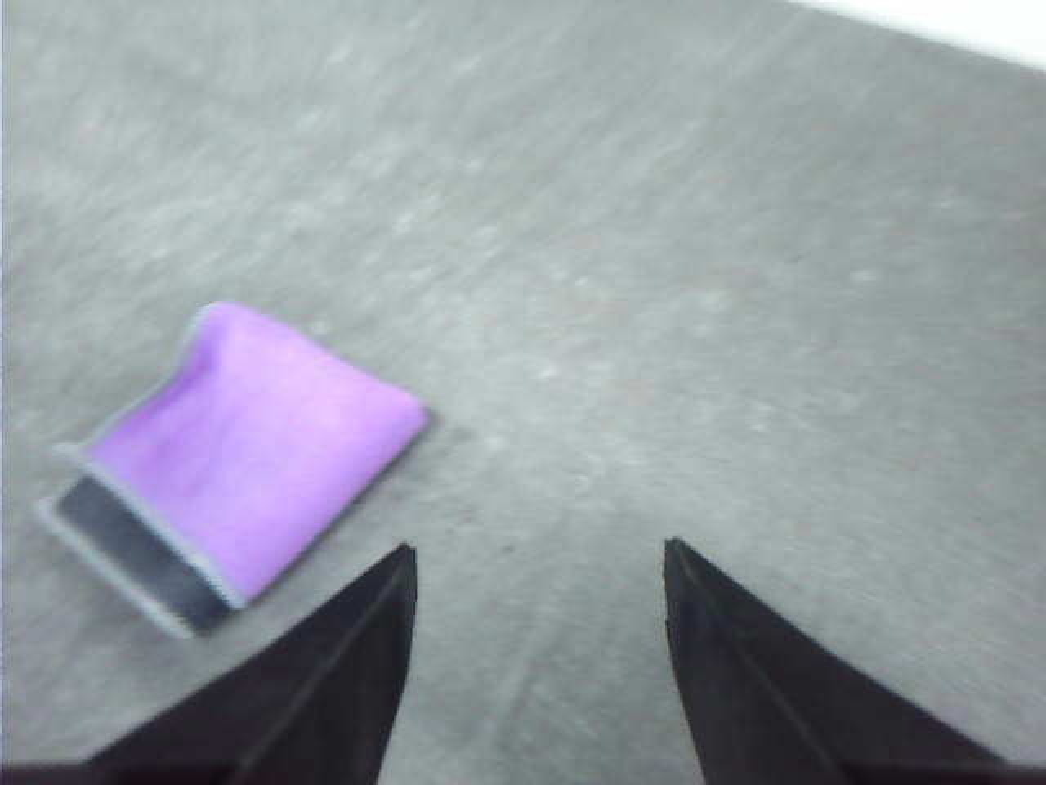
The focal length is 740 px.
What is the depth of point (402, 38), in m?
0.608
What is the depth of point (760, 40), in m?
0.591
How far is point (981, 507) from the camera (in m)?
0.337
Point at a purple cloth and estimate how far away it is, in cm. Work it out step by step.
Pixel: (267, 432)
Endpoints: (159, 532), (327, 354)
Apparent size = √((327 − 159)² + (532 − 354)²) = 245 px
True size ≈ 10.8 cm
Depth = focal length × true size ÷ apparent size = 740 × 10.8 ÷ 245 = 32.6 cm
